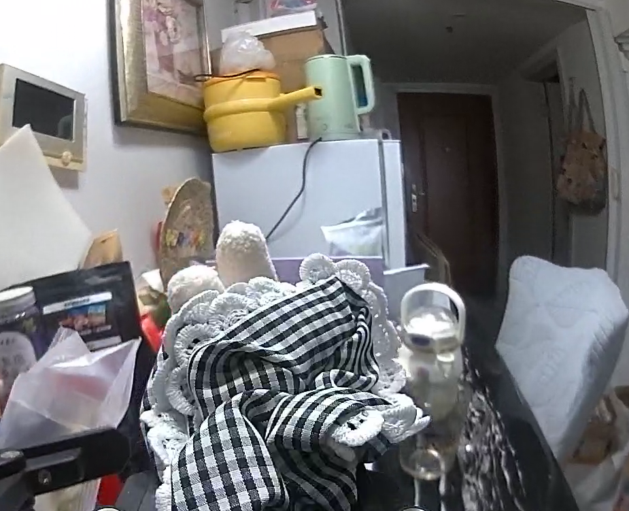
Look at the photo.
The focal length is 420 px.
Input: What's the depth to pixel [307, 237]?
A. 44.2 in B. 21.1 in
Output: A. 44.2 in
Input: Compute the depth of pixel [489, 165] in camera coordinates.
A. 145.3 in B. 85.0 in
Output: A. 145.3 in
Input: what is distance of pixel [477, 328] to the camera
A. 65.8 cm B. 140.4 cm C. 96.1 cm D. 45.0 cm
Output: C. 96.1 cm
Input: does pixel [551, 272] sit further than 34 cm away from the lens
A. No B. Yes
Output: B. Yes
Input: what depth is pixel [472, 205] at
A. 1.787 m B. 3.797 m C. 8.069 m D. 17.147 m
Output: B. 3.797 m
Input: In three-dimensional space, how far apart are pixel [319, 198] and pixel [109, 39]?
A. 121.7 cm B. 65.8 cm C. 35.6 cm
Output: B. 65.8 cm
